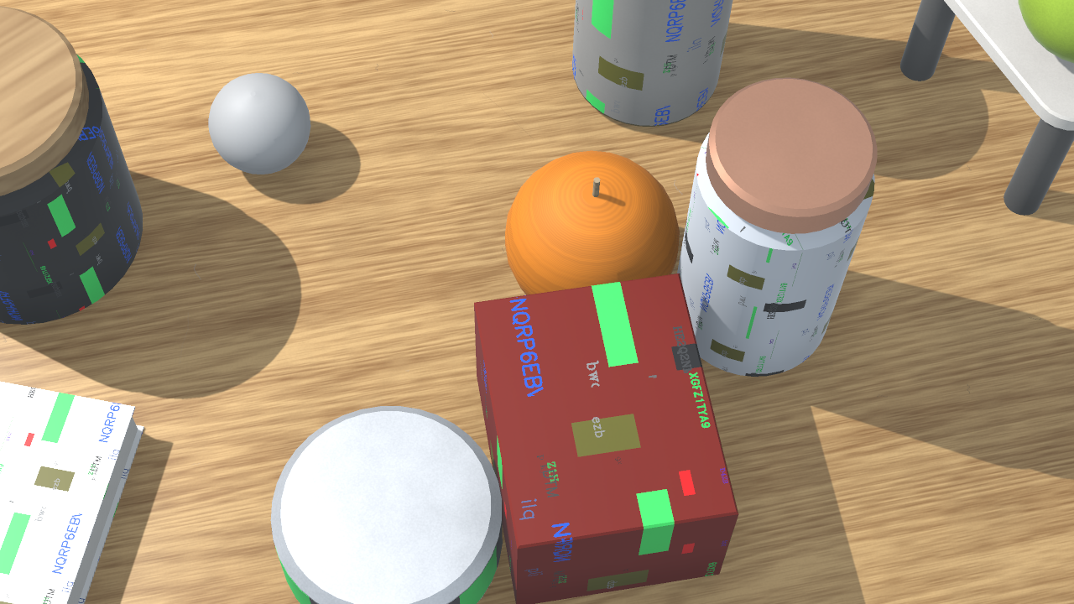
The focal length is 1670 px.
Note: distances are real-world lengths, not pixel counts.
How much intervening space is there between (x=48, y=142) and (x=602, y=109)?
0.802 ft

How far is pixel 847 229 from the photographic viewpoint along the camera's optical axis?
58.7 centimetres

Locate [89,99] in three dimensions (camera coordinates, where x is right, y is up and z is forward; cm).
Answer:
(-16.9, 7.6, 62.9)

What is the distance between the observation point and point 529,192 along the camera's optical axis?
65.4cm

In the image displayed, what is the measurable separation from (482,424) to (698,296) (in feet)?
0.33

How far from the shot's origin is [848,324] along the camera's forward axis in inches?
27.15

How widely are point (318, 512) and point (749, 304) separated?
0.579ft

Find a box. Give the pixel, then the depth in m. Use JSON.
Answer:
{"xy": [602, 439], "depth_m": 0.594}

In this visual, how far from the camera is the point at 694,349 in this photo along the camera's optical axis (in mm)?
612

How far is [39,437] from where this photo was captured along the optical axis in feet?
2.09

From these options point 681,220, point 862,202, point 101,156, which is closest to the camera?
point 862,202

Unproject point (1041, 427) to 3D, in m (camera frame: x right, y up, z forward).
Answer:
(0.202, -0.050, 0.668)

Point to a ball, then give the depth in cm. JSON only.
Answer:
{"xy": [259, 123], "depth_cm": 68.7}

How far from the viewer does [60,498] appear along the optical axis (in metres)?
0.63

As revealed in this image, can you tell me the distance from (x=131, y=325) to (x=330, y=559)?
0.15 metres

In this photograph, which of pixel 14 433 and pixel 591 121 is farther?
pixel 591 121

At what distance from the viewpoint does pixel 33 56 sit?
61.8 cm

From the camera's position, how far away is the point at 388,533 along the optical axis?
1.984ft

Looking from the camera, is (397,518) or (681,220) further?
(681,220)
